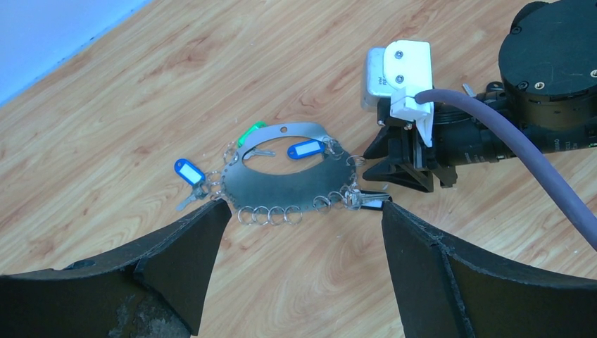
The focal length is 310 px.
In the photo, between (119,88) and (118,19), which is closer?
(119,88)

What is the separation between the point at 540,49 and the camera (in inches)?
6.40

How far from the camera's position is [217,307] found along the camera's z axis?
1.165 feet

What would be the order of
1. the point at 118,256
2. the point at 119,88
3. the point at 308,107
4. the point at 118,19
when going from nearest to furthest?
the point at 118,256, the point at 308,107, the point at 119,88, the point at 118,19

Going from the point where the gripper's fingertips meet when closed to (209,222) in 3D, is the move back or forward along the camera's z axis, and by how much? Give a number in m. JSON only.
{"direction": "back", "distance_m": 0.022}

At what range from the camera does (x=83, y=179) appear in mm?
438

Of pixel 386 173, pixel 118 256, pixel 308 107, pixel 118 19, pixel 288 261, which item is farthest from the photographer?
pixel 118 19

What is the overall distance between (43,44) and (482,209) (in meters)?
0.700

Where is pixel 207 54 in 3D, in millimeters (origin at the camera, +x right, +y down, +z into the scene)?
(-148, -180, 464)

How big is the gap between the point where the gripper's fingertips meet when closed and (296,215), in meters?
0.224

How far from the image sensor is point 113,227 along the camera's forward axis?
408 mm

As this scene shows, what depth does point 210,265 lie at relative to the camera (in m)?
0.130

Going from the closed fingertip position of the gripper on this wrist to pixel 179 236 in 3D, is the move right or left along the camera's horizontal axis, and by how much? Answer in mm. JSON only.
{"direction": "left", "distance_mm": 38}

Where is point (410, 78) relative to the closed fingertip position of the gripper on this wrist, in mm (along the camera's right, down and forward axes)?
(72, -80, 54)

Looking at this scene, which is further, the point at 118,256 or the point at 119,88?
the point at 119,88

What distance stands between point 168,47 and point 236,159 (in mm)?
236

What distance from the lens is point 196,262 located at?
4.41 inches

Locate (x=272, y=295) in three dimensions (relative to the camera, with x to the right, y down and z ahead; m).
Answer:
(-0.036, 0.142, 0.349)

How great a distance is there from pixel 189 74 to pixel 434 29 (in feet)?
1.176

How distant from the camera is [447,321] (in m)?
0.083

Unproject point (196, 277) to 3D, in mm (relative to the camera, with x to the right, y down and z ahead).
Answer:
(-40, 39, 112)

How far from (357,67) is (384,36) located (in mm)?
60

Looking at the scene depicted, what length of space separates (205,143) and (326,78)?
18.8cm

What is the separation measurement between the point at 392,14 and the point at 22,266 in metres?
0.622

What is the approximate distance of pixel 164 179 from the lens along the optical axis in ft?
1.361

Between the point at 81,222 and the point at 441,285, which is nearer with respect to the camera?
the point at 441,285

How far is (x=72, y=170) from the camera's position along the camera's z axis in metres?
0.445
